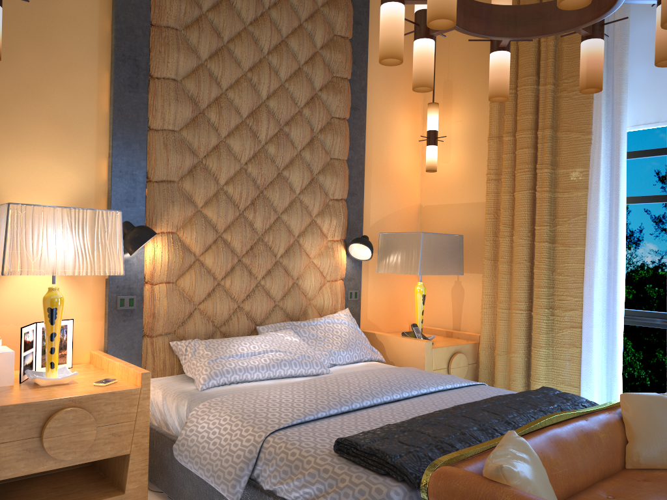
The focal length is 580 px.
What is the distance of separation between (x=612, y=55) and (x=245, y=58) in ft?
7.49

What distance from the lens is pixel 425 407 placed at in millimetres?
2667

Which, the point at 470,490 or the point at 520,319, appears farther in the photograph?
the point at 520,319

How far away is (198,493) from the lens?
2.59 meters

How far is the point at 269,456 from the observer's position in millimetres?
2230

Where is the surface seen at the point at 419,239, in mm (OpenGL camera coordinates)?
(589, 157, -3973)

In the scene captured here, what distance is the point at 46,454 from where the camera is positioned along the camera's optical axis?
7.73ft

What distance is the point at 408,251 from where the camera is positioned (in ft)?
13.2

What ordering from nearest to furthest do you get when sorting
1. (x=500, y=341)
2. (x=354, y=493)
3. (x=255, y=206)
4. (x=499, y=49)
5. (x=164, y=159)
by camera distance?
(x=354, y=493), (x=499, y=49), (x=164, y=159), (x=255, y=206), (x=500, y=341)

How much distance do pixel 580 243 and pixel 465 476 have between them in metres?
2.41

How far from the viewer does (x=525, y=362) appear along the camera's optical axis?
12.8ft

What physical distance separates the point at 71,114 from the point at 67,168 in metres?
0.29

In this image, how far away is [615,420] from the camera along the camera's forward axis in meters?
2.51

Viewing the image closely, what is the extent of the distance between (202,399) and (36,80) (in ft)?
5.95

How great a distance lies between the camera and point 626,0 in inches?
78.6

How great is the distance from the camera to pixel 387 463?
75.5 inches

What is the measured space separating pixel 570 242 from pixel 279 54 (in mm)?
2247

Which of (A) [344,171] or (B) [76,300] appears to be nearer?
(B) [76,300]

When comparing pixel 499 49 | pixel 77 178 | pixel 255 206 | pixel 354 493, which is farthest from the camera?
pixel 255 206

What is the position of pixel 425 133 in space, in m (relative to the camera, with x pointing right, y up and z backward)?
(0.77, 1.08, -4.84)

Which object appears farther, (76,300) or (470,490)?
(76,300)

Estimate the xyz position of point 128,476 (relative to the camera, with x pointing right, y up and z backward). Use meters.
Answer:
(-0.92, -0.96, -2.58)

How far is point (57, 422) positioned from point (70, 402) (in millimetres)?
91
